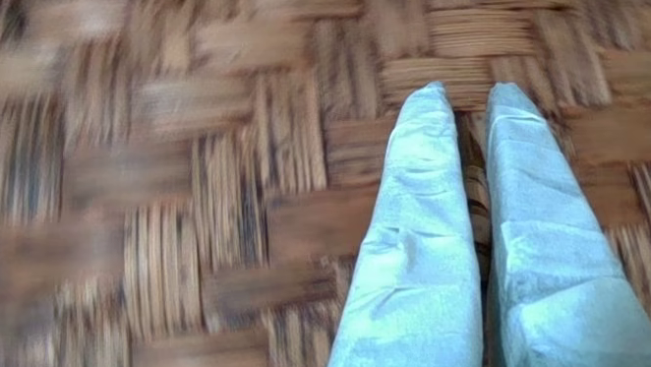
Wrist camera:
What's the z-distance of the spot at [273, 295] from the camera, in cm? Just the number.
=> 13.3
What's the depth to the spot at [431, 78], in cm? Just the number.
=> 15.0
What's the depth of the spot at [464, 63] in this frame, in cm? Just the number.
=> 15.1
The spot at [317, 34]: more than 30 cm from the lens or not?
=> no
